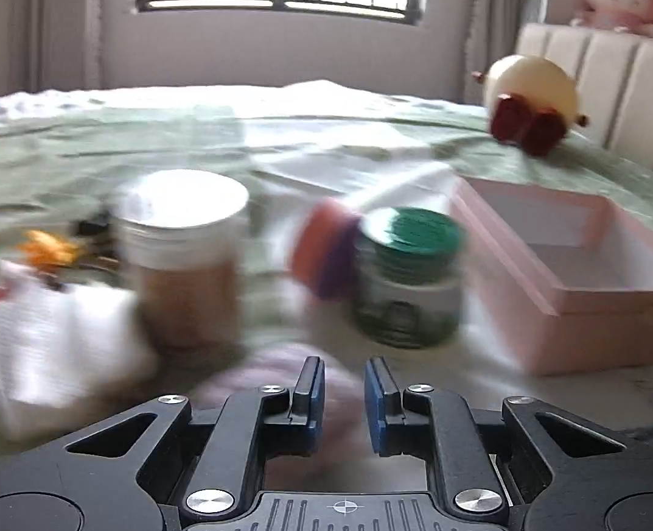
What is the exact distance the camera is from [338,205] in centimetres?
29.5

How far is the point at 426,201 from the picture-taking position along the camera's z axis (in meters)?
0.525

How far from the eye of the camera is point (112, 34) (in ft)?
5.749

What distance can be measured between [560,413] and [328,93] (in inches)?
46.49

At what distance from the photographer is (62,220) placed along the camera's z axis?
1.303ft

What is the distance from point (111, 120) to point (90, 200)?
16.26 inches

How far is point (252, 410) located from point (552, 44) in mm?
1407

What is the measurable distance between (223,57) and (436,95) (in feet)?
3.479

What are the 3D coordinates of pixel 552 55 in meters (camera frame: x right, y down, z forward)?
(0.657, -0.616, 1.114)

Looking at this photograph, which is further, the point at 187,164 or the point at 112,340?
the point at 187,164

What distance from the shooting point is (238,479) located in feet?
0.222

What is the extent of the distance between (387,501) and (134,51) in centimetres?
222.5

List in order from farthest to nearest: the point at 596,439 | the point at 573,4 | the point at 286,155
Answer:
1. the point at 573,4
2. the point at 286,155
3. the point at 596,439

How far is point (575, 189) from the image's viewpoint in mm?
660

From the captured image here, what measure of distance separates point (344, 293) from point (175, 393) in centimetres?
13.1

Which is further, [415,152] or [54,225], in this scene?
[415,152]

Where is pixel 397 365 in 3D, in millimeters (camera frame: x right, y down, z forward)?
(45, 64, 283)

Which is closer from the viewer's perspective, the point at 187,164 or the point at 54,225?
the point at 54,225

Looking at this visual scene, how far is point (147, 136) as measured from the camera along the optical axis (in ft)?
2.245

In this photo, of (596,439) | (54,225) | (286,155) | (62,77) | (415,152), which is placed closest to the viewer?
(596,439)

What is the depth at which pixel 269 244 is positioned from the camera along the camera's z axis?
0.398 meters

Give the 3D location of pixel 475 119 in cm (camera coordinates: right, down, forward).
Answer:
(37.8, -37.2, 107.8)

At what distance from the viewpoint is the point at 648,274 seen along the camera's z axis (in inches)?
14.49
